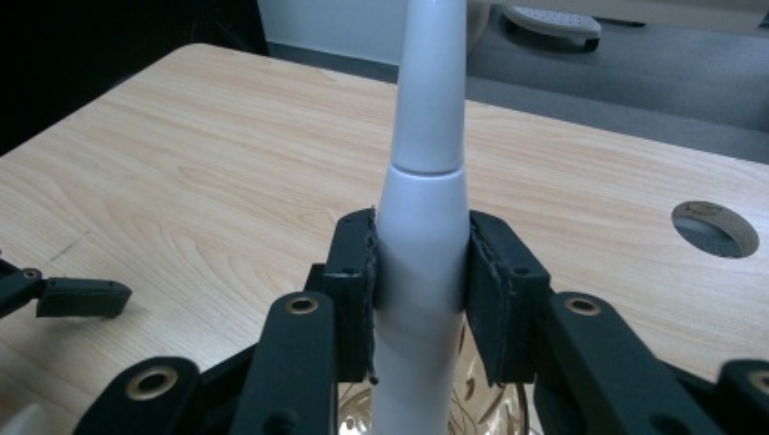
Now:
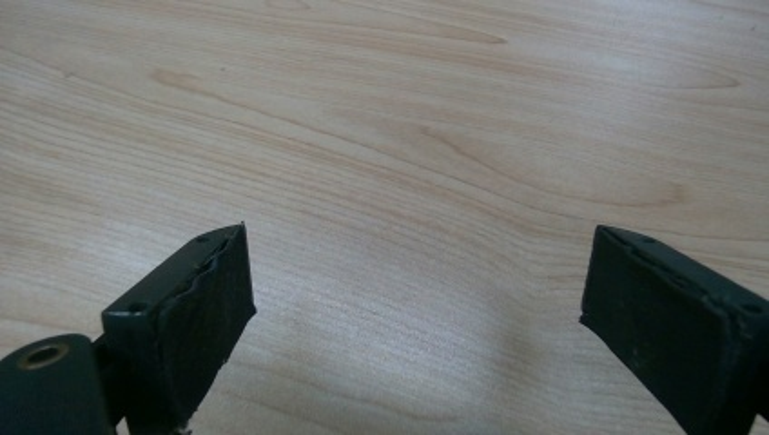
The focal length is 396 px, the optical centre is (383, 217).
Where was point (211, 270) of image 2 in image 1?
on the gripper
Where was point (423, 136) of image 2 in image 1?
out of view
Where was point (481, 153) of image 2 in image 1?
out of view
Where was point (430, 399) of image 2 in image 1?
out of view
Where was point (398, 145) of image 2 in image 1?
out of view
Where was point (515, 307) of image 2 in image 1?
out of view
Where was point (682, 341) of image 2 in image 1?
on the gripper
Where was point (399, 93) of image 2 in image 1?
out of view
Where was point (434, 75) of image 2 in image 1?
out of view
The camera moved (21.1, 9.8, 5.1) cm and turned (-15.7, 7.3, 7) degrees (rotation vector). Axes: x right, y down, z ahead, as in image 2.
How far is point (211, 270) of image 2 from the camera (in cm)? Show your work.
Same point in image 1: it moves with the camera, so can't triangulate
Estimated depth: about 7.3 cm
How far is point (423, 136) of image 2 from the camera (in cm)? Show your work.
Same point in image 1: out of view, so can't triangulate
Estimated depth: about 15.4 cm
